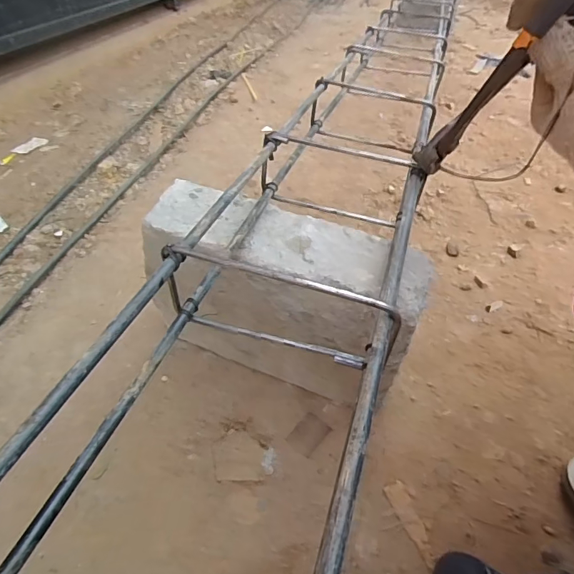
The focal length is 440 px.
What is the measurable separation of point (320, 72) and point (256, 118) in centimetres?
37.8

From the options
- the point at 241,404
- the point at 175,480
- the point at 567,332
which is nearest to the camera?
the point at 175,480

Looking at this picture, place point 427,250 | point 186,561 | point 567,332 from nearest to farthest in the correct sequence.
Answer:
point 186,561, point 567,332, point 427,250

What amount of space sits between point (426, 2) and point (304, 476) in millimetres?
1307

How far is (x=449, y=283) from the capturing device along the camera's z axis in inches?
26.67

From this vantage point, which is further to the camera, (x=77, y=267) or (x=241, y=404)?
(x=77, y=267)

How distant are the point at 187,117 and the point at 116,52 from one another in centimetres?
59.2

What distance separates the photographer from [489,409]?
0.52m

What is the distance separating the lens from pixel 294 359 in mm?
475

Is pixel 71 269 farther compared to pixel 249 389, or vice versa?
pixel 71 269

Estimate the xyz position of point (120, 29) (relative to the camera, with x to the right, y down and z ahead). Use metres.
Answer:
(-0.605, -0.936, 1.591)

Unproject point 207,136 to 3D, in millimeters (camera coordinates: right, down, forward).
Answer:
(-186, -353, 1029)

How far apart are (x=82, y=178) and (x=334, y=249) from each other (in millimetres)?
670

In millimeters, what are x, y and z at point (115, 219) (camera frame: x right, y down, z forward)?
(-290, -115, 740)

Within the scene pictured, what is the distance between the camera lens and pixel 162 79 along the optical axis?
1.31 meters

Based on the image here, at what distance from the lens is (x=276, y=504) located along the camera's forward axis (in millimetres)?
416

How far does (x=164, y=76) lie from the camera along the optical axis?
1331 mm

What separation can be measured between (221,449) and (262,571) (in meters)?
0.11

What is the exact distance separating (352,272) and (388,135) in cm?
80.7

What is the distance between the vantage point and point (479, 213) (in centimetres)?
84.3

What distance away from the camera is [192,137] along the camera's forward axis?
103.0 cm

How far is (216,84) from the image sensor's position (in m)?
1.29
